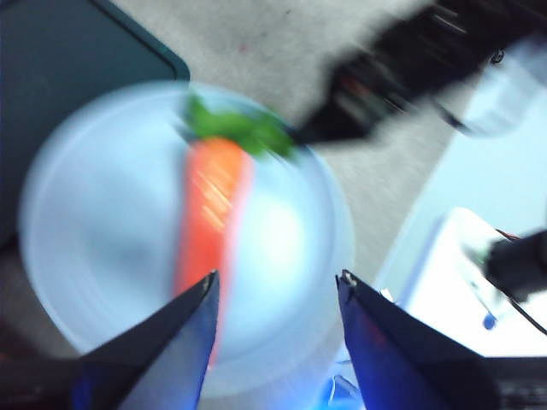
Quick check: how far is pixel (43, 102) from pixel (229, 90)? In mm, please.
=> Approximately 158 mm
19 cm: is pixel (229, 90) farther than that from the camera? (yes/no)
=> Yes
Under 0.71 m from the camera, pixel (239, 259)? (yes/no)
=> Yes
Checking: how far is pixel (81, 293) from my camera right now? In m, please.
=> Approximately 0.250 m
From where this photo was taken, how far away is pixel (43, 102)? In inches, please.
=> Approximately 12.1 in
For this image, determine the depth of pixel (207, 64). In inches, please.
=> Approximately 15.0 in
